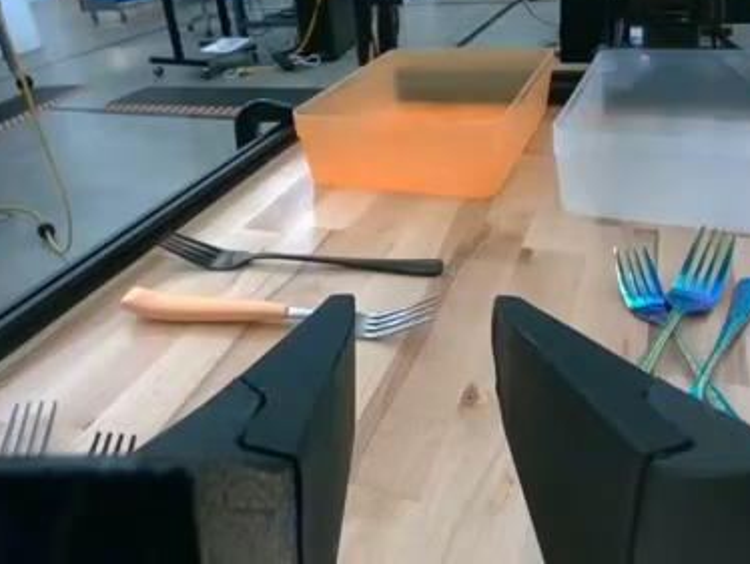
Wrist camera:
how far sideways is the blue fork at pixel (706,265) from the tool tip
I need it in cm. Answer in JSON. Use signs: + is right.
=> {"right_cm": 20.1}
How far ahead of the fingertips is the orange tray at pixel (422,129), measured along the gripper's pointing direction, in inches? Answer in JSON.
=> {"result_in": 15.9}
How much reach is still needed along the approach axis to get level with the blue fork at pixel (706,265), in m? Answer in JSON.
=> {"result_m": 0.272}
